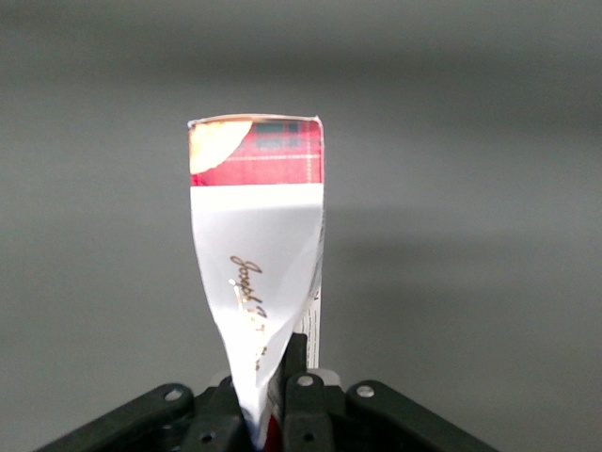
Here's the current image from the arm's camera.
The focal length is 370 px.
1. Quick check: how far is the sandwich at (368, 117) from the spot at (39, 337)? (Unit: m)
Not in this picture.
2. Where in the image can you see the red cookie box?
(259, 235)
